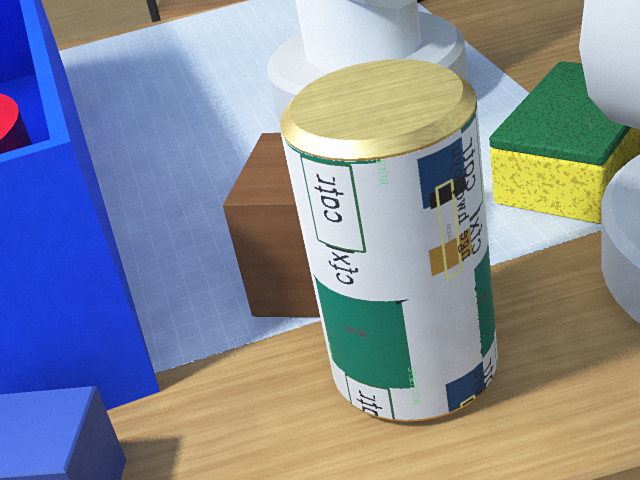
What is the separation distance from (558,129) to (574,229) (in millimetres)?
47

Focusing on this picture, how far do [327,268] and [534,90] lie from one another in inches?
8.03

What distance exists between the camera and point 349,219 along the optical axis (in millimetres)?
305

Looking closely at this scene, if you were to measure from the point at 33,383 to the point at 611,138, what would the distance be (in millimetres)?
271

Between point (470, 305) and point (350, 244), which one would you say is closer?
point (350, 244)

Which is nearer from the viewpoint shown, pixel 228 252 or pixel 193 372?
pixel 193 372

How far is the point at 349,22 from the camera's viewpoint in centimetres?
52.4

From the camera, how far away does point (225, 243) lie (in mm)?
481

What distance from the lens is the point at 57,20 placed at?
2.991m

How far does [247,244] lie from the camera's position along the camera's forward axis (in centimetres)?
40.3

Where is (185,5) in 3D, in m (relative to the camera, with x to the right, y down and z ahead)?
(-0.286, -0.498, 2.011)

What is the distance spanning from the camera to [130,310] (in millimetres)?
371

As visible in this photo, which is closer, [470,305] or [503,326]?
[470,305]

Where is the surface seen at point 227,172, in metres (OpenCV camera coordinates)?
(-0.053, -0.039, 0.541)

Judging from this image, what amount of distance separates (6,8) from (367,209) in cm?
47.6

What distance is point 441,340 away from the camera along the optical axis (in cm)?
33.3

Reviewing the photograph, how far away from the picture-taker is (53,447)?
0.320m

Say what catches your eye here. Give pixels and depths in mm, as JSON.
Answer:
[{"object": "sponge", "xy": [559, 149], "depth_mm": 429}]
